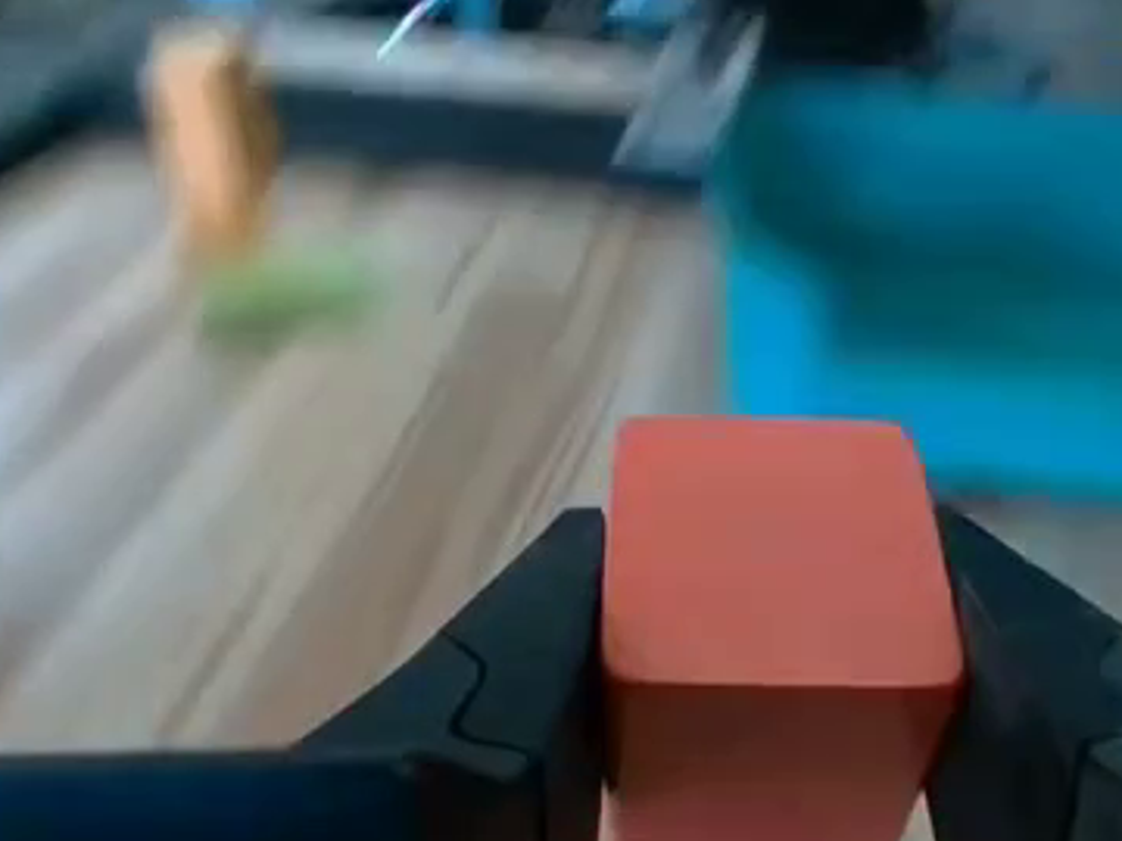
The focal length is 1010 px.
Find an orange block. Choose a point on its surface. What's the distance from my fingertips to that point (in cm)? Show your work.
Where the fingertips would meet: at (751, 561), depth ~ 11.0 cm
Orange block: at (780, 612), depth ~ 8.3 cm
Ahead = object depth - fingertip depth = 8.3 - 11.0 = -2.7 cm
Right of the fingertips ~ 0.0 cm
Down from the fingertips ~ 0.0 cm
Straight-line distance = sqrt(ahead**2 + right**2 + down**2) = sqrt((-2.7)**2 + 0.0**2 + 0.0**2) = 2.7 cm
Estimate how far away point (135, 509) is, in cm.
30.0
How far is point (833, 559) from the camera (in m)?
0.088
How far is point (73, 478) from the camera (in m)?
0.310
